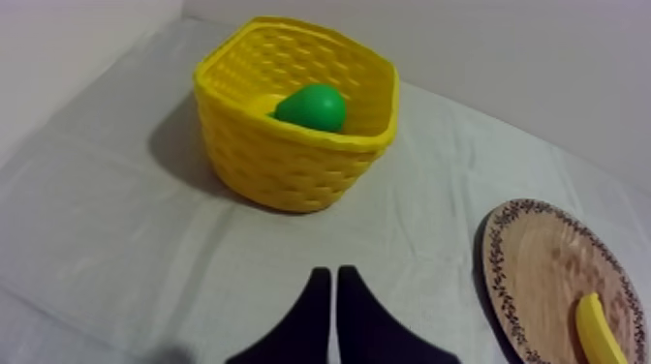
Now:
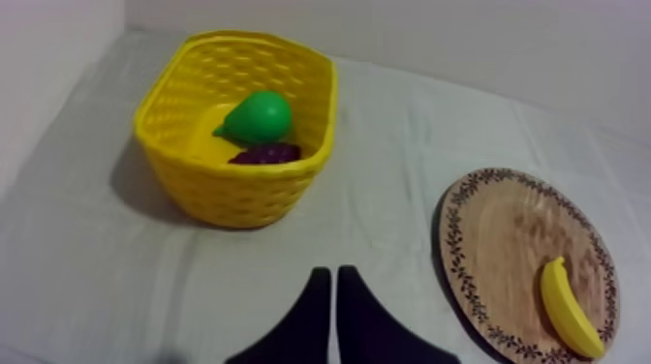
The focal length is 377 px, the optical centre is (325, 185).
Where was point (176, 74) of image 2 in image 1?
[239, 48]
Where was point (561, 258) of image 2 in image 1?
[596, 294]
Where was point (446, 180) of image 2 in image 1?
[488, 205]
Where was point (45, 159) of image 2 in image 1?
[81, 112]
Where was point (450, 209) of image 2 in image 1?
[493, 230]
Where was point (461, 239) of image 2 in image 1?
[502, 260]
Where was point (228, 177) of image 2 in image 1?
[287, 140]
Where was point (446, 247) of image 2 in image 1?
[488, 264]
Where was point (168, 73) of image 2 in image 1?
[232, 43]
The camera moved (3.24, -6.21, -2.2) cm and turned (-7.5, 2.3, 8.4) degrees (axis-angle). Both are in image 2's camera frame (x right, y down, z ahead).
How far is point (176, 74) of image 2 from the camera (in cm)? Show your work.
Match in image 1: (239, 48)
Lens distortion: too large to triangulate
Depth by eye ≈ 39.6 cm
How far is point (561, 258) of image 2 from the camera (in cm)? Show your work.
Match in image 1: (596, 294)
Lens distortion: too large to triangulate
Depth by eye ≈ 44.3 cm
